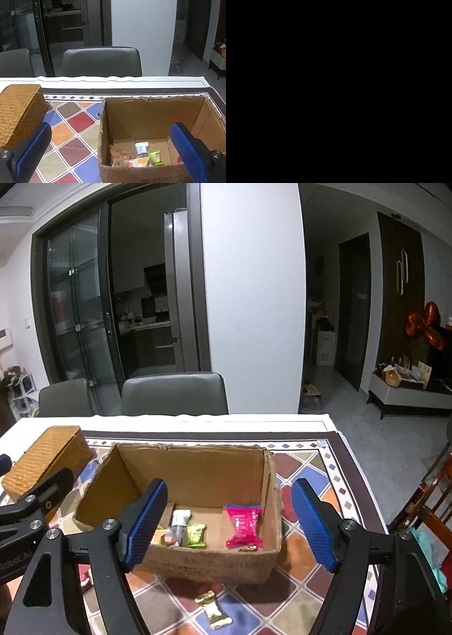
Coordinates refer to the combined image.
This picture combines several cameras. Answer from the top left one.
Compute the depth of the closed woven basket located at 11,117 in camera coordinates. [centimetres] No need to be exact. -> 32cm.
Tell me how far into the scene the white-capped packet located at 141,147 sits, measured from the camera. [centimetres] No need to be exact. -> 34cm.
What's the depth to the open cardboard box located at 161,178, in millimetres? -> 215mm.
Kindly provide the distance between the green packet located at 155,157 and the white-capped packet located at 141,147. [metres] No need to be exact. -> 0.04m.
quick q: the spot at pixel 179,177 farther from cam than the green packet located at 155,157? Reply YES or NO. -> NO.
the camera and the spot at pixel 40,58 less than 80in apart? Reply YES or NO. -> YES.
